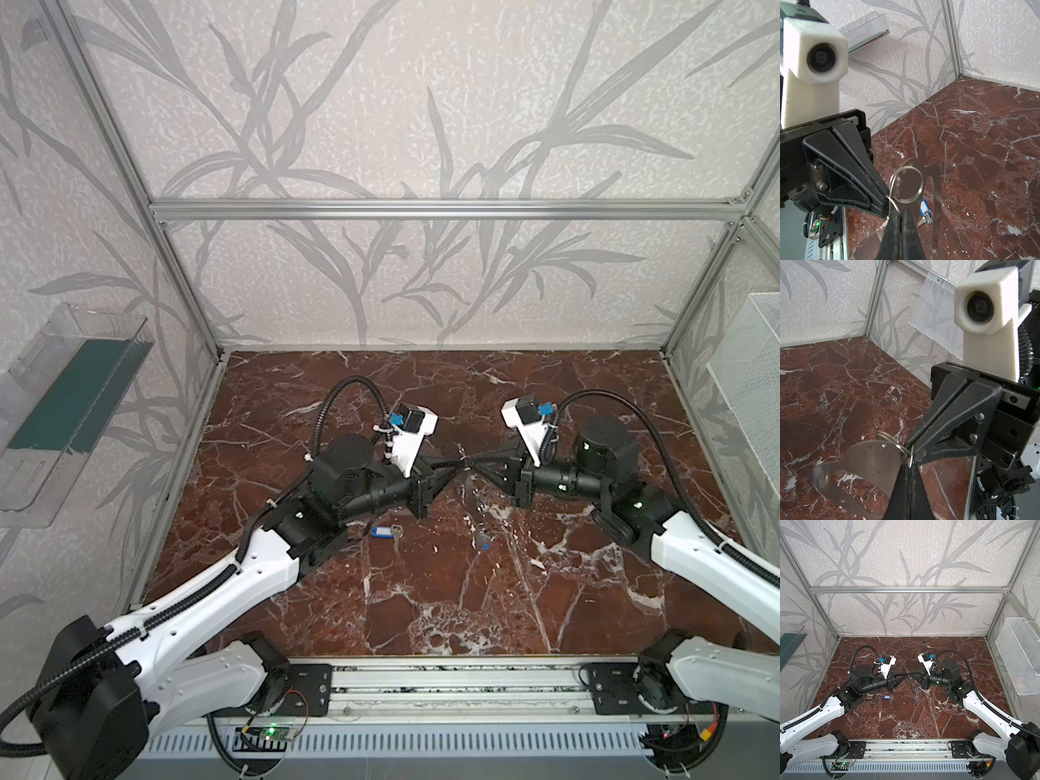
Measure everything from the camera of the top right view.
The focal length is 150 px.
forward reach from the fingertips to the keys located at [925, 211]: 0.169m
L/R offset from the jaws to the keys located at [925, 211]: 0.066m right
